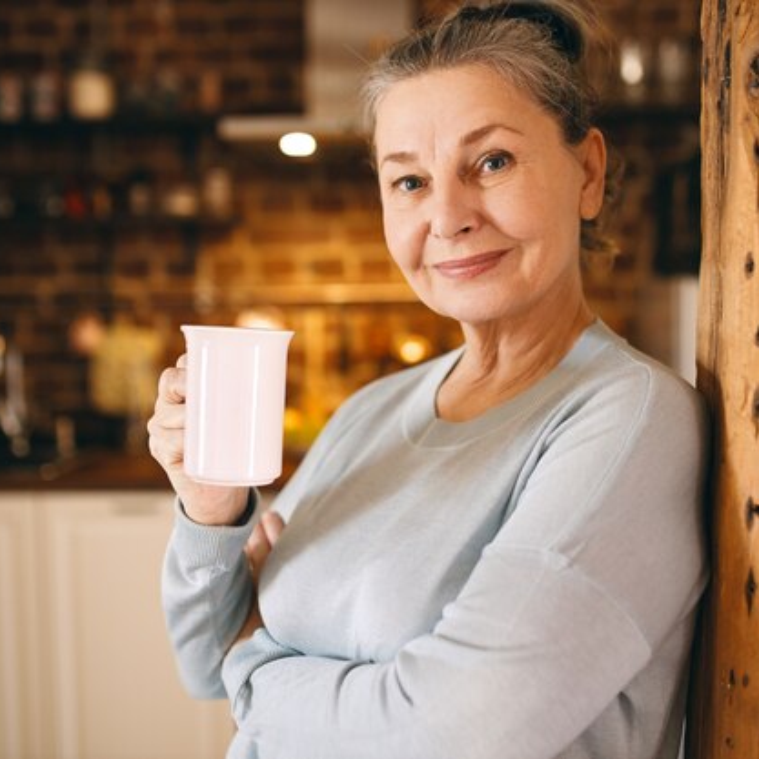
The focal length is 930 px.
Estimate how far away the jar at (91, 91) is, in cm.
313.1
